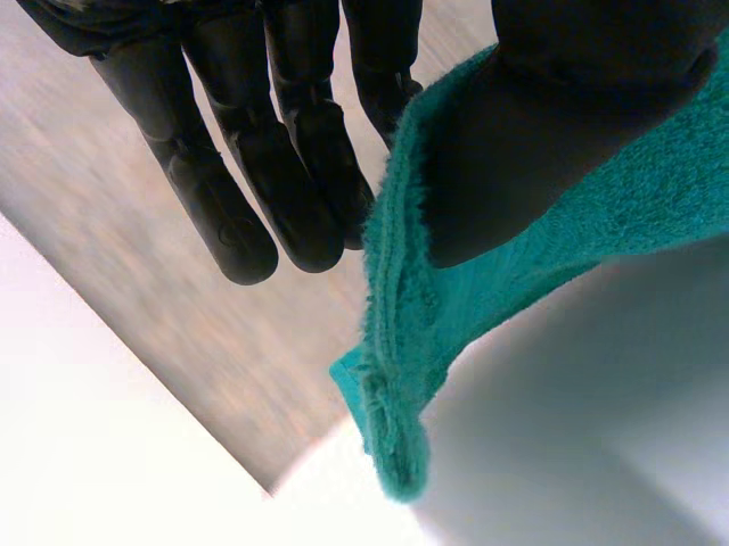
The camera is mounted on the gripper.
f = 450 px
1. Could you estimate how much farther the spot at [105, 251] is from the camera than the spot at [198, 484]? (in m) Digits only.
0.087
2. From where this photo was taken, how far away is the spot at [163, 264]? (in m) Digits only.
0.592
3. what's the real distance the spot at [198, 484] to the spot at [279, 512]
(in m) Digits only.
0.100
